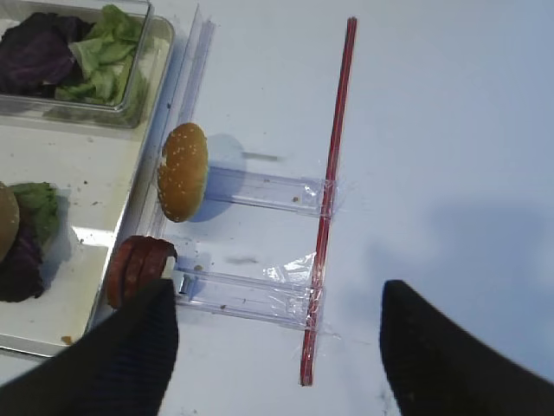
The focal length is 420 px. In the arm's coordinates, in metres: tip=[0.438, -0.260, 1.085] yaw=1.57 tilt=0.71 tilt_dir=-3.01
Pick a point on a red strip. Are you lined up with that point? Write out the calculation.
Red strip: at (308, 350)
Where the gripper would land if lowered straight down: (311, 331)
Offset right in the picture ≈ -0.003 m
Offset up in the picture ≈ -0.016 m
Picture right, in the arm's axes = (cos(yaw), sin(yaw)) = (cos(1.57), sin(1.57)) = (0.001, 1.000)
Picture up, in the arm's axes = (-sin(yaw), cos(yaw)) = (-1.000, 0.001)
Move = offset right * picture right + offset up * picture up = -0.003 * (0.001, 1.000) + (-0.016) * (-1.000, 0.001) = (0.016, -0.003) m
Target = tip + move = (0.438, -0.260) + (0.016, -0.003) = (0.454, -0.263) m
Distance to move = sqrt(0.016^2 + (-0.003)^2) = 0.016 m
Lined up (within 0.02 m)? 0.016 < 0.02, so yes
